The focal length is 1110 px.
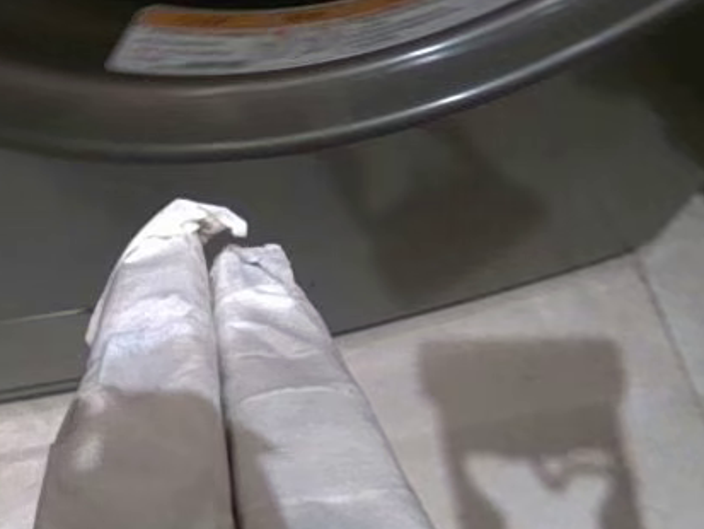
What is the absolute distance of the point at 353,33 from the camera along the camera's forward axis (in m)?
0.56

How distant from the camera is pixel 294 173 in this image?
596mm

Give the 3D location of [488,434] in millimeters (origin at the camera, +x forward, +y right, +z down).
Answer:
(835, 92, 121)

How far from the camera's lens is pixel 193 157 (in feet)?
1.78

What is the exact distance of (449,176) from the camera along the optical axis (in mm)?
667

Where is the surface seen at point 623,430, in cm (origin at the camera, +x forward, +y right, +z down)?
(85.8, 18.7, 12.0)

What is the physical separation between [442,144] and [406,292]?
20.0 cm

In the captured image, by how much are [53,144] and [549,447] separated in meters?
0.47

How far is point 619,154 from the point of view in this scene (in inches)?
28.66

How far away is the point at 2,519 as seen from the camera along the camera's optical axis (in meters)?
0.73

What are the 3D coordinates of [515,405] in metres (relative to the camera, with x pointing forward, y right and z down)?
(0.849, 0.112, 0.102)

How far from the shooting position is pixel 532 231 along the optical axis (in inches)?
30.97

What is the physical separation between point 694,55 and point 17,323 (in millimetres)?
397

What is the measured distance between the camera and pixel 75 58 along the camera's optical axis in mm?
497

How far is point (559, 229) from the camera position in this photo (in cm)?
80.6
